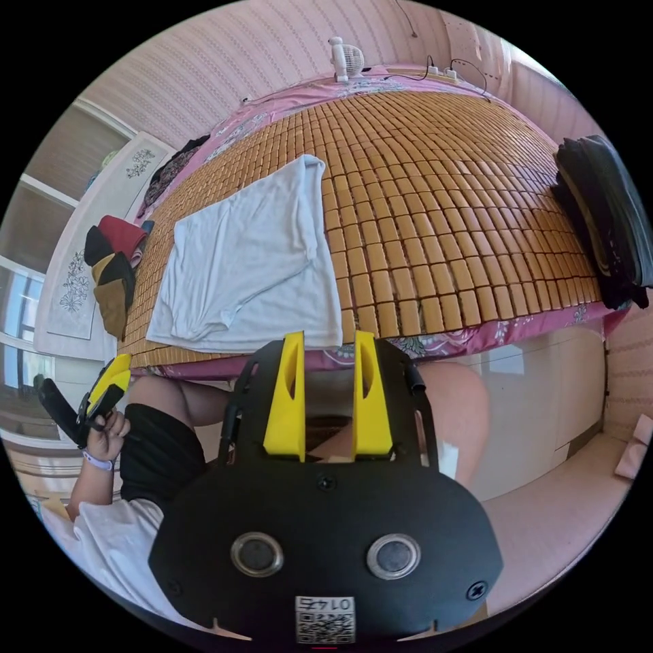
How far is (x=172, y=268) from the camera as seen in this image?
0.37m

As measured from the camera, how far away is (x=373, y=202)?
22.5 cm

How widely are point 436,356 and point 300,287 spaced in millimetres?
191

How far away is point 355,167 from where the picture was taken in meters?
0.25

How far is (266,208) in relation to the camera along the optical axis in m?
0.29

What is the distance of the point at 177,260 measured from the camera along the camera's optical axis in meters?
0.37

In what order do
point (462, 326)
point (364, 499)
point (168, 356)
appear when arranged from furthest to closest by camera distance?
point (168, 356)
point (462, 326)
point (364, 499)

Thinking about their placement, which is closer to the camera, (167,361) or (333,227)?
(333,227)

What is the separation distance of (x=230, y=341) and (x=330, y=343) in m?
0.15

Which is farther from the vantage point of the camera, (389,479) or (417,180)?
(417,180)

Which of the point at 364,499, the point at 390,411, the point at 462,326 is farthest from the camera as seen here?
the point at 462,326

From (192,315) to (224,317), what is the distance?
0.314 feet

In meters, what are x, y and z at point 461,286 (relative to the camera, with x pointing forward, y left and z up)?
(0.176, -0.149, 0.050)

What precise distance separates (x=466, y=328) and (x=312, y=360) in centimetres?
19.1

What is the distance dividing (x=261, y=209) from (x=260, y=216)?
0.067 ft

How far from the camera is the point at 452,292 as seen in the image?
0.18 m

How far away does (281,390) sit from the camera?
0.08 meters

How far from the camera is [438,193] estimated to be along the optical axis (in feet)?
0.65

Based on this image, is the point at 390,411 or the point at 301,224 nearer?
the point at 390,411

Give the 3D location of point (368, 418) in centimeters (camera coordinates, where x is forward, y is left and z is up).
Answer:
(6.7, -1.6, -3.3)

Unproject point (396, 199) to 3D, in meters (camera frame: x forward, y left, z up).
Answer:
(0.216, -0.096, 0.181)

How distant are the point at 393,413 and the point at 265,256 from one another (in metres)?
0.27

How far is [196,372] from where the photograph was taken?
0.32 m
